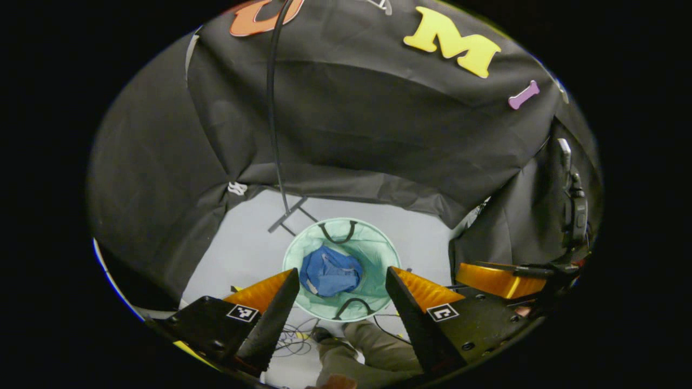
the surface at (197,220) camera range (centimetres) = 75.7
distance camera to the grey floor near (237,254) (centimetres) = 81.8
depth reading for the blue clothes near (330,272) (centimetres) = 64.6
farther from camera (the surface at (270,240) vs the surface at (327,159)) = surface at (270,240)
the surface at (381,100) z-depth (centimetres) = 50.5
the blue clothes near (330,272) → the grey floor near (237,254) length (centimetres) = 59.1
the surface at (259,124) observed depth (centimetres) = 63.2
